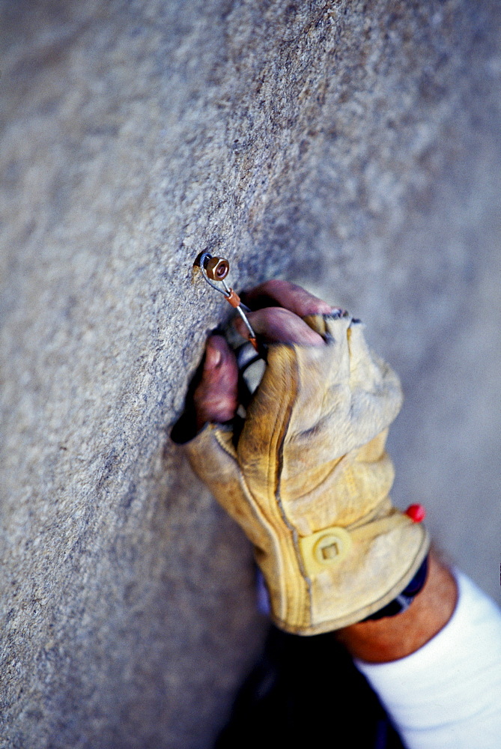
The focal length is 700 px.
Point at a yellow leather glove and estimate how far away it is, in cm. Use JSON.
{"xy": [317, 481], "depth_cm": 34.7}
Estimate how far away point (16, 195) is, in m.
0.238
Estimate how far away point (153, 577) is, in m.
0.426
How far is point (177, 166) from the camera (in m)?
0.283
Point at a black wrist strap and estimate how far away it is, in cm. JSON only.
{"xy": [403, 596], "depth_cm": 38.6}
